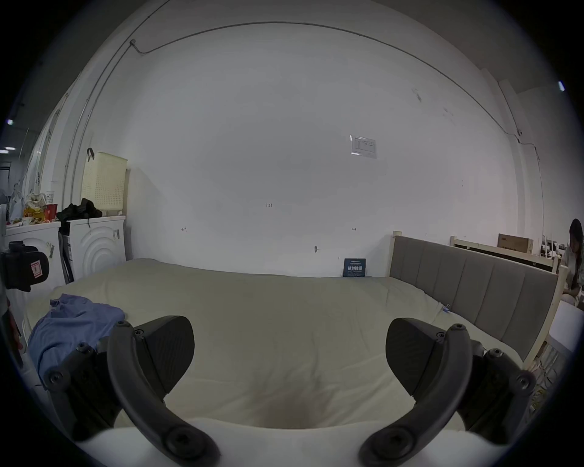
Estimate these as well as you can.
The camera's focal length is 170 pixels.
Input: What's the distance from my viewpoint to the point at 297,370? Give it in m.
Output: Around 0.359 meters.
Input: Need to know the nearer one: the point at 190,282 or the point at 411,218.
Output: Going with the point at 190,282.
Input: What's the range from the camera to the point at 375,274? Give it in m.
Output: It's 1.229 meters away.
